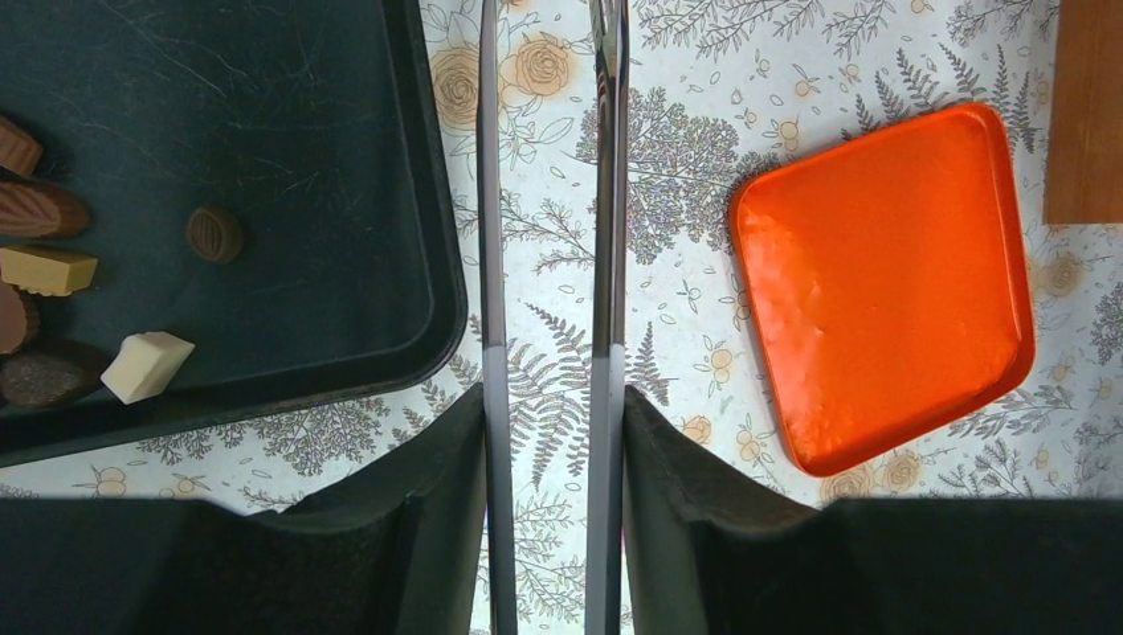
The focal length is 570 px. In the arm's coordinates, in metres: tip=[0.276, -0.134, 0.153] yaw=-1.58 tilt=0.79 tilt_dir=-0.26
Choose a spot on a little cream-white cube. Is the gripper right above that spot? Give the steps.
Little cream-white cube: pixel (154, 353)
Going straight down, the gripper lands at: (487, 329)
Error right in the picture ~ -0.140 m
Error up in the picture ~ -0.004 m
Picture right, in the arm's axes = (cos(yaw), sin(yaw)) = (cos(-1.58), sin(-1.58)) = (-0.009, -1.000)
Picture up, in the arm's axes = (-sin(yaw), cos(yaw)) = (1.000, -0.009)
Move = error right * picture right + error up * picture up = -0.140 * (-0.009, -1.000) + (-0.004) * (1.000, -0.009) = (-0.003, 0.140) m
New position = tip + move = (0.276, -0.134) + (-0.003, 0.140) = (0.273, 0.006) m
Length of the move = sqrt((-0.003)**2 + 0.140**2) = 0.140 m
Lined up (within 0.02 m)? 0.140 >= 0.02, so no
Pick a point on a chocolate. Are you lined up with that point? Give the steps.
Chocolate: pixel (216, 241)
Going straight down, the gripper lands at: (487, 329)
Error right in the picture ~ -0.117 m
Error up in the picture ~ 0.042 m
Picture right, in the arm's axes = (cos(yaw), sin(yaw)) = (cos(-1.58), sin(-1.58)) = (-0.009, -1.000)
Picture up, in the arm's axes = (-sin(yaw), cos(yaw)) = (1.000, -0.009)
Move = error right * picture right + error up * picture up = -0.117 * (-0.009, -1.000) + 0.042 * (1.000, -0.009) = (0.043, 0.117) m
New position = tip + move = (0.276, -0.134) + (0.043, 0.117) = (0.319, -0.017) m
Length of the move = sqrt(0.043**2 + 0.117**2) = 0.125 m
Lined up (within 0.02 m)? 0.125 >= 0.02, so no
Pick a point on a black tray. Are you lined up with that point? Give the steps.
Black tray: pixel (246, 106)
Going straight down, the gripper lands at: (487, 329)
Error right in the picture ~ -0.106 m
Error up in the picture ~ 0.102 m
Picture right, in the arm's axes = (cos(yaw), sin(yaw)) = (cos(-1.58), sin(-1.58)) = (-0.009, -1.000)
Picture up, in the arm's axes = (-sin(yaw), cos(yaw)) = (1.000, -0.009)
Move = error right * picture right + error up * picture up = -0.106 * (-0.009, -1.000) + 0.102 * (1.000, -0.009) = (0.103, 0.105) m
New position = tip + move = (0.276, -0.134) + (0.103, 0.105) = (0.379, -0.029) m
Length of the move = sqrt(0.103**2 + 0.105**2) = 0.147 m
Lined up (within 0.02 m)? 0.147 >= 0.02, so no
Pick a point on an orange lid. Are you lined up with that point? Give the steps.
Orange lid: pixel (878, 230)
Going straight down, the gripper lands at: (487, 329)
Error right in the picture ~ 0.230 m
Error up in the picture ~ 0.054 m
Picture right, in the arm's axes = (cos(yaw), sin(yaw)) = (cos(-1.58), sin(-1.58)) = (-0.009, -1.000)
Picture up, in the arm's axes = (-sin(yaw), cos(yaw)) = (1.000, -0.009)
Move = error right * picture right + error up * picture up = 0.230 * (-0.009, -1.000) + 0.054 * (1.000, -0.009) = (0.052, -0.230) m
New position = tip + move = (0.276, -0.134) + (0.052, -0.230) = (0.328, -0.364) m
Length of the move = sqrt(0.052**2 + (-0.230)**2) = 0.236 m
Lined up (within 0.02 m)? 0.236 >= 0.02, so no
